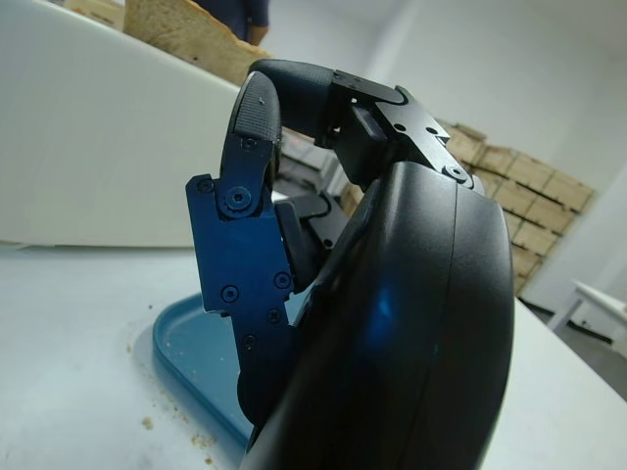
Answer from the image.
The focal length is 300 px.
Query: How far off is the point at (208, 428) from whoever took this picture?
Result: 151 millimeters.
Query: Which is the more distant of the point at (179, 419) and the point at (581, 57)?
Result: The point at (581, 57).
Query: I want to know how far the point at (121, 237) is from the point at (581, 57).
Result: 3388 millimeters.
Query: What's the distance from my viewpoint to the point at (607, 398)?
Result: 419 millimeters.
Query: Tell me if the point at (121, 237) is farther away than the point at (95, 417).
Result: Yes.
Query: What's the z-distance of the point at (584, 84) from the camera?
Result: 2318 millimeters.
